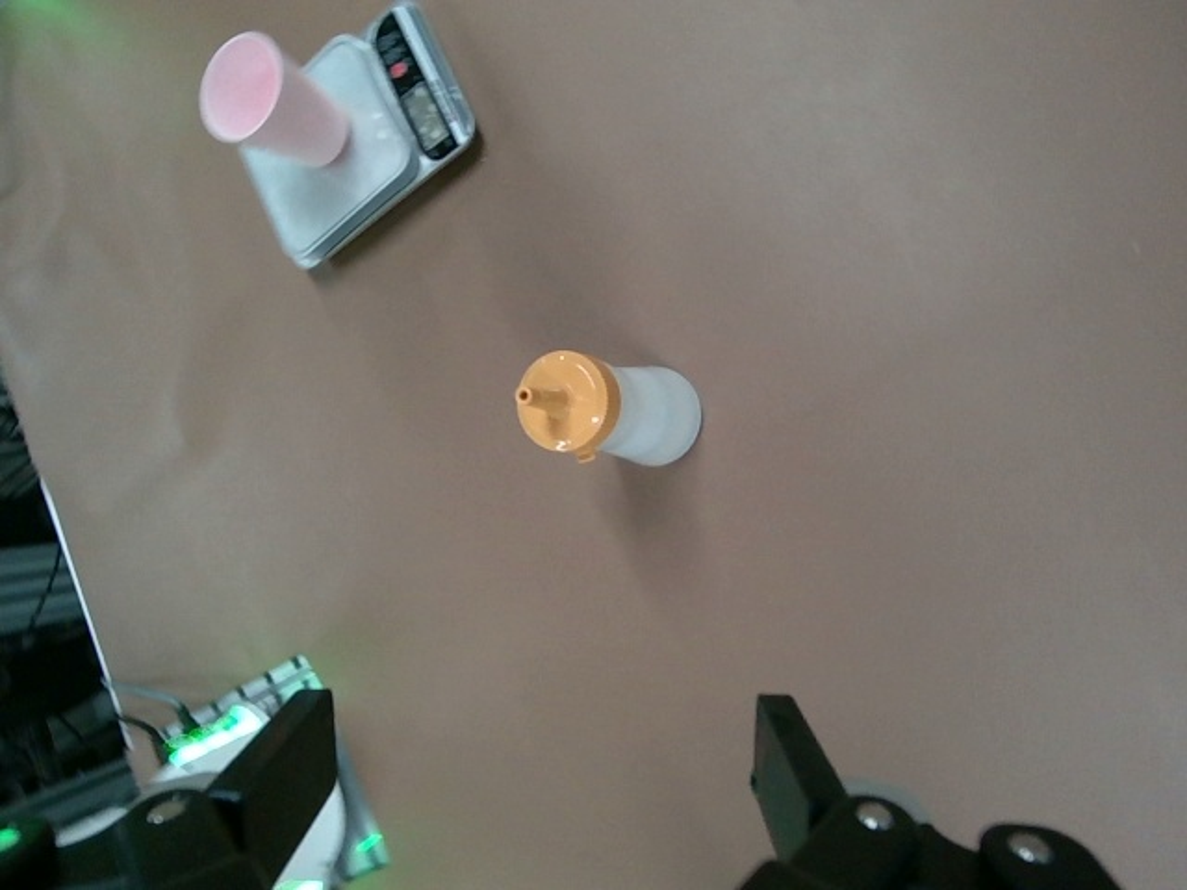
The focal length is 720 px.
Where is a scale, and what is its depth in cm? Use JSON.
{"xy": [390, 75], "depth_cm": 58.5}
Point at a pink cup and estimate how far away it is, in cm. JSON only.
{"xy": [256, 101], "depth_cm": 51.0}
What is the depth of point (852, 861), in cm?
9.4
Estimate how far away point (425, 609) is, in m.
0.597
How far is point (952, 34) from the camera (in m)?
0.445
